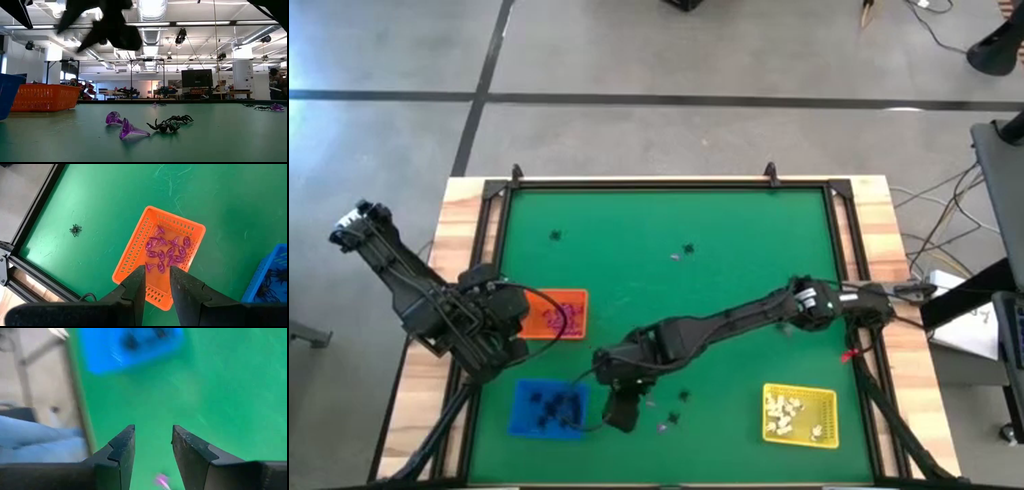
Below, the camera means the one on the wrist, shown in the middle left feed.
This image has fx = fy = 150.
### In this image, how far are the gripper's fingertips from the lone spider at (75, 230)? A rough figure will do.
The separation between the fingertips and the lone spider at (75, 230) measures 32 centimetres.

